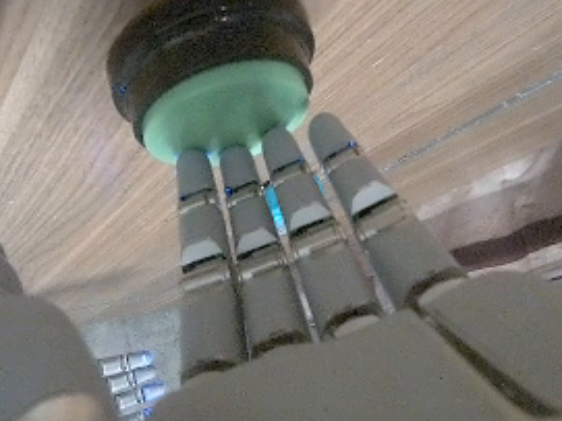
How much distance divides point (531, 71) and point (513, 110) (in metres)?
0.08

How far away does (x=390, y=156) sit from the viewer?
0.43m

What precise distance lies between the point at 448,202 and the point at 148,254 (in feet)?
1.42

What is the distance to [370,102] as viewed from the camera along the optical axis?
0.30m

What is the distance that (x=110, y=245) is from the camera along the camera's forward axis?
42.5 cm

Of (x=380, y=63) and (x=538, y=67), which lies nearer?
(x=380, y=63)

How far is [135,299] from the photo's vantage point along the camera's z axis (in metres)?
0.81

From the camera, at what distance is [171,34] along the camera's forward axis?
0.487ft

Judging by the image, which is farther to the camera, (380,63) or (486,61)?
(486,61)

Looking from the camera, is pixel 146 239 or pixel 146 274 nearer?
pixel 146 239

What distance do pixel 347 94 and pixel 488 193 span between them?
448 millimetres

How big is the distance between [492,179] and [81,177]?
55.6 centimetres

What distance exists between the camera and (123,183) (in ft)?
0.97

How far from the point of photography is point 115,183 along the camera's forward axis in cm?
29.2

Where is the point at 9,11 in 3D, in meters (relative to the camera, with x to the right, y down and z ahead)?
(-0.087, -0.058, 0.142)

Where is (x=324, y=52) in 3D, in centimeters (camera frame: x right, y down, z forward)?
(1.9, -6.9, 22.8)

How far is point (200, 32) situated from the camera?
0.15m
